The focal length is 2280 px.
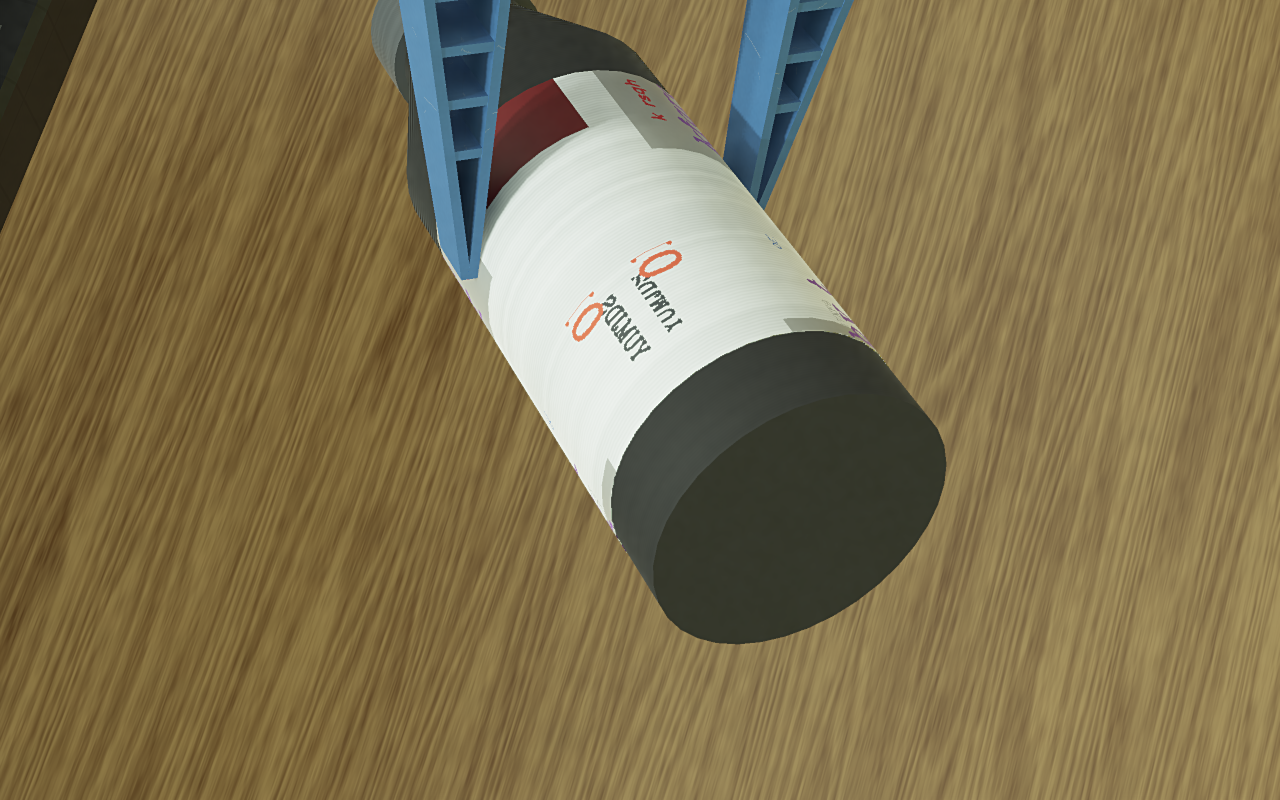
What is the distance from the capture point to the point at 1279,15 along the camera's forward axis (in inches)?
61.34

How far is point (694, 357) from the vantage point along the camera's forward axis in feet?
1.084

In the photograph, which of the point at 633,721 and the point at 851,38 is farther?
the point at 851,38

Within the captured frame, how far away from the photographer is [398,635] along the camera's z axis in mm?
1406

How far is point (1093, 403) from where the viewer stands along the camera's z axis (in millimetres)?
1469

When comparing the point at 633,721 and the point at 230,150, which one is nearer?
the point at 633,721

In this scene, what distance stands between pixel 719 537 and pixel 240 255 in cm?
118.3

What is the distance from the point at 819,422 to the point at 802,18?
0.279ft

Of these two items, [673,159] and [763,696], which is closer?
[673,159]

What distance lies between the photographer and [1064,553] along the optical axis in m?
1.439

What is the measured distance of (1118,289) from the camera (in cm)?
149.3

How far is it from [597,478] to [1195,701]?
3.745 ft

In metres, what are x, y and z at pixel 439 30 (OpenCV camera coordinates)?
(-0.030, -0.056, 0.343)

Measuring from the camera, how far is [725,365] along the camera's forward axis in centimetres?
32.8

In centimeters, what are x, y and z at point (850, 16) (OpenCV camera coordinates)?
(14.3, -26.0, 154.5)

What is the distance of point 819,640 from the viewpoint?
1.416m

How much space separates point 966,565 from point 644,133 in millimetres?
1095

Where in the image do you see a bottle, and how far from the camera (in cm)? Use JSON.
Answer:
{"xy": [681, 344], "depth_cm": 33.3}
